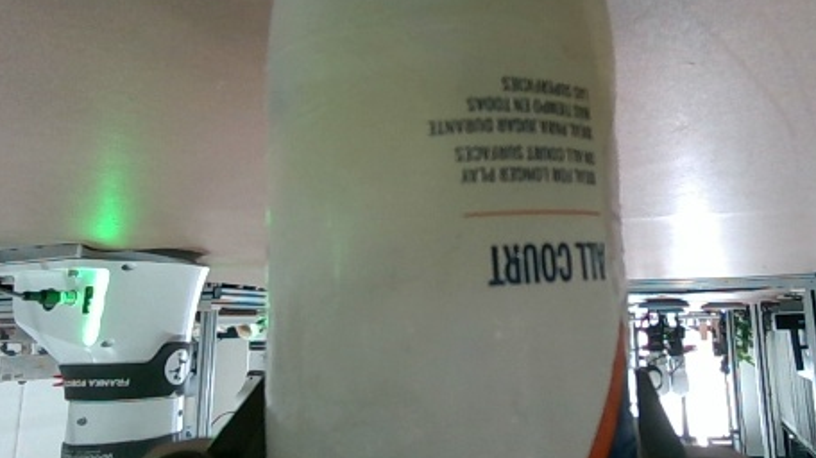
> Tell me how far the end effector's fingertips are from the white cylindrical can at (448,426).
Distance is 6.4 cm.
